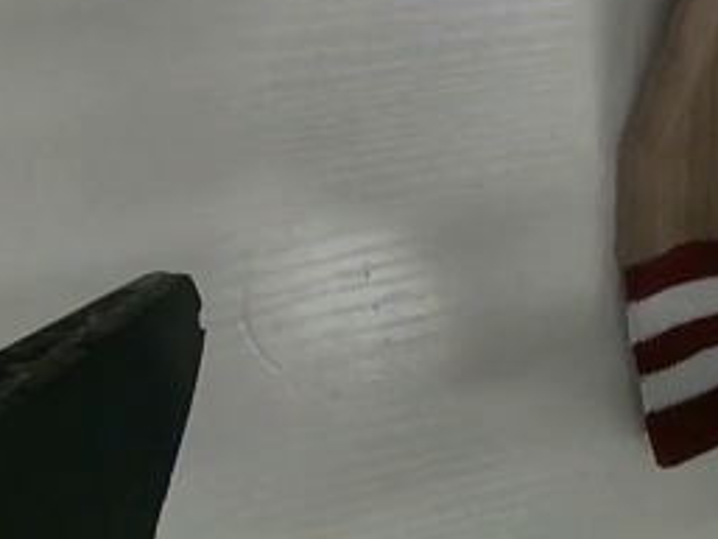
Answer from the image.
Question: Estimate how far from the lens the point at (543, 417) is. Roughly is fine. Write numbers in words.
Answer: Thirty centimetres.

Question: depth from camera for the point at (470, 168)
Roughly is fine. Write numbers in words.
Answer: Twenty-seven centimetres.

Question: Out of the point at (685, 129) and the point at (219, 12), which one is the farther away?
Answer: The point at (685, 129).

Question: How far is the point at (635, 129) from where the picture was taken? Roughly is fine. Write numbers in words.
Answer: Twenty-eight centimetres.

Question: Please give distance of the point at (635, 129) from the point at (219, 12). Roughly is fine. Write numbers in words.
Answer: Eleven centimetres.

Question: Along the viewing direction, how far away is the point at (300, 350)? Roughly is fine. Write numbers in words.
Answer: Twenty-seven centimetres.

